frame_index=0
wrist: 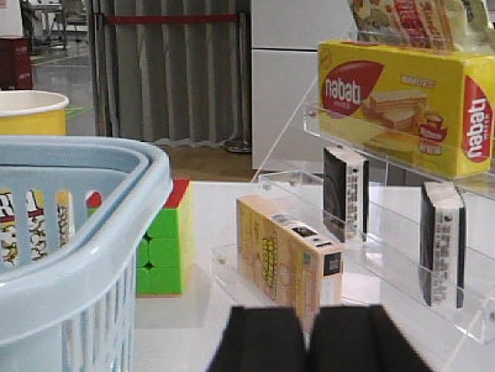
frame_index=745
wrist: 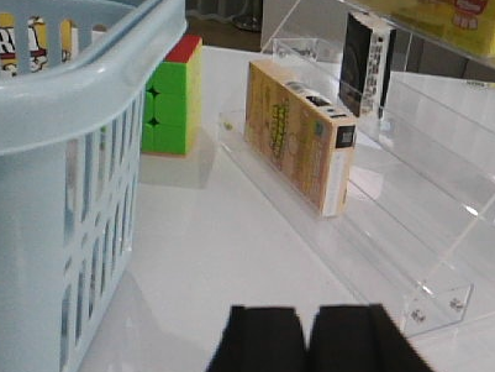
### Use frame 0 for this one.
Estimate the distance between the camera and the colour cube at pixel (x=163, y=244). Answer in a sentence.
The colour cube at pixel (x=163, y=244) has a depth from the camera of 22.5 inches.

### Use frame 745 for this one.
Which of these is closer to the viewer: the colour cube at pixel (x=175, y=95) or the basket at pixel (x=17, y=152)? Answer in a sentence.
Of the basket at pixel (x=17, y=152) and the colour cube at pixel (x=175, y=95), the one nearer the lens is the basket.

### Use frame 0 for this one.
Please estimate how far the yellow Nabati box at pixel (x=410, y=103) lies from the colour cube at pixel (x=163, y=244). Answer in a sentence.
The vector from the yellow Nabati box at pixel (x=410, y=103) to the colour cube at pixel (x=163, y=244) has a length of 10.1 inches.

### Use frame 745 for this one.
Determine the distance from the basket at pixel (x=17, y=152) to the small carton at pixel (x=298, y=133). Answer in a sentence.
The basket at pixel (x=17, y=152) and the small carton at pixel (x=298, y=133) are 12.8 inches apart.

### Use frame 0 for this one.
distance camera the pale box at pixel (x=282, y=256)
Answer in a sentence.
The pale box at pixel (x=282, y=256) sits 20.7 inches from the camera.

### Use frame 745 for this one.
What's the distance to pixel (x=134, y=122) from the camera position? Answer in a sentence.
The distance between the lens and pixel (x=134, y=122) is 13.4 inches.

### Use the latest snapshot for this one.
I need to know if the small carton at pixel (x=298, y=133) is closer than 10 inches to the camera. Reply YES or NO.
NO

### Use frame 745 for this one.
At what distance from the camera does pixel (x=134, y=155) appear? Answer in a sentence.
From where the picture was taken, pixel (x=134, y=155) is about 14.1 inches away.

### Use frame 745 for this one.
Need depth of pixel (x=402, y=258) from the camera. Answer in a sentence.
Seen from the camera, pixel (x=402, y=258) lies at a depth of 17.9 inches.

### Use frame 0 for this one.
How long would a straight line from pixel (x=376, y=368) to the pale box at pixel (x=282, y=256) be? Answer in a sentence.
Pixel (x=376, y=368) and the pale box at pixel (x=282, y=256) are 17.1 inches apart.

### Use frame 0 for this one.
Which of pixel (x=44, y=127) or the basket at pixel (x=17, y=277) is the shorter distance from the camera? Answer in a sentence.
Pixel (x=44, y=127) and the basket at pixel (x=17, y=277) differ in depth, and the closer of them is the basket at pixel (x=17, y=277).

